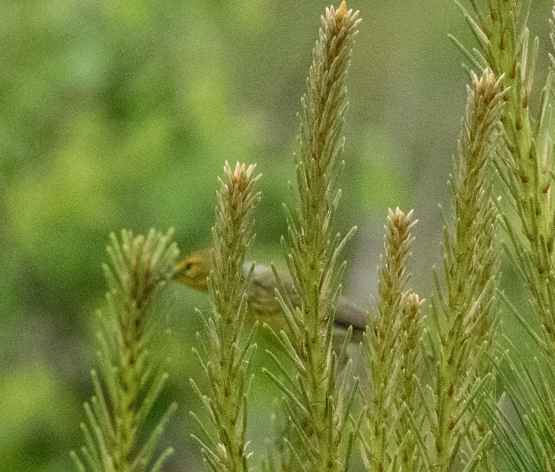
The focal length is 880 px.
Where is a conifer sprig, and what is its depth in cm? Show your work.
Pixel: (468, 291)
Edges: (452, 468), (485, 71)
Size in pixels = √((485 - 452)² + (468 - 71)²) = 398 px
Physical size ≈ 24.1 cm
Depth = focal length × physical size / size in pixels = 880 × 24.1 / 398 = 53.3 cm
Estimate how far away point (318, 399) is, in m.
0.516
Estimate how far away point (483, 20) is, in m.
0.562
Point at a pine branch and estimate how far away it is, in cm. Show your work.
Pixel: (228, 324)
Edges: (222, 471), (237, 162)
Size in pixels = √((237 - 222)² + (471 - 162)²) = 309 px
Physical size ≈ 18.4 cm
Depth = focal length × physical size / size in pixels = 880 × 18.4 / 309 = 52.4 cm
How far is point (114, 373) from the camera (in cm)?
58.1
